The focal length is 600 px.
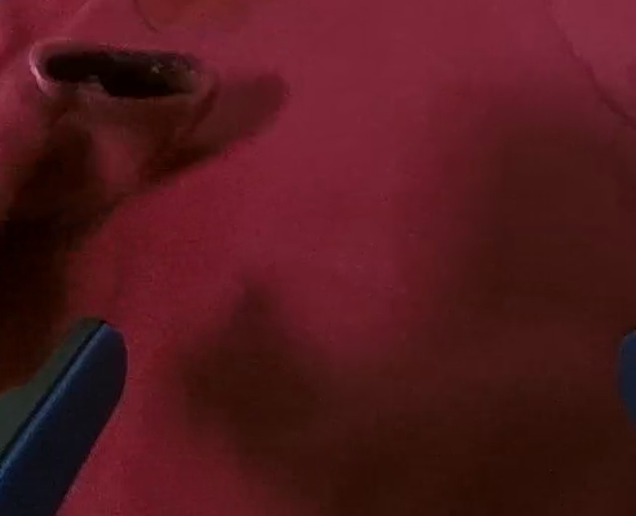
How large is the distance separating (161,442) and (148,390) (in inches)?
0.67

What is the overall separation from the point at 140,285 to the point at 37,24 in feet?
0.641

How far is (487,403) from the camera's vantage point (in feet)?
0.460

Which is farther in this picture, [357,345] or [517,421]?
[357,345]

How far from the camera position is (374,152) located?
0.188 meters

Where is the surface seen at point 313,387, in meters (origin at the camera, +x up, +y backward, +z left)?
(-0.035, -0.157, 0.001)

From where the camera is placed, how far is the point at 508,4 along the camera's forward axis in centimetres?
20.2

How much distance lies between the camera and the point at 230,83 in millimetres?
224

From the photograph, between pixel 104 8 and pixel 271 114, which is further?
pixel 104 8

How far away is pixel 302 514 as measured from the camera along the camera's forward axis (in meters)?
0.142

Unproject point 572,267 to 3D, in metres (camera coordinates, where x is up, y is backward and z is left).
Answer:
(-0.004, -0.147, -0.066)

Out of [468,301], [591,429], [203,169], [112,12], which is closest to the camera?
[591,429]

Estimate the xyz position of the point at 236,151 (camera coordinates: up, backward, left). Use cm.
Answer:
(3.7, -20.5, 2.9)

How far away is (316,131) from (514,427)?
0.381 ft

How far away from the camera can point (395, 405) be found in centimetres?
14.8

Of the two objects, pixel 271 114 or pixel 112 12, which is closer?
pixel 271 114

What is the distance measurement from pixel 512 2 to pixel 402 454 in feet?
0.543

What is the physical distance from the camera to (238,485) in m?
0.150

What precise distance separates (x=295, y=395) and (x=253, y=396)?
12 mm

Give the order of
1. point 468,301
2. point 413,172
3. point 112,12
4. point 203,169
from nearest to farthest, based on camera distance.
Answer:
1. point 468,301
2. point 413,172
3. point 203,169
4. point 112,12

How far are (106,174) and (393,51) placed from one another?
4.41 inches

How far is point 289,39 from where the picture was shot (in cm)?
22.9

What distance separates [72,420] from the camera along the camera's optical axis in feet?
0.310
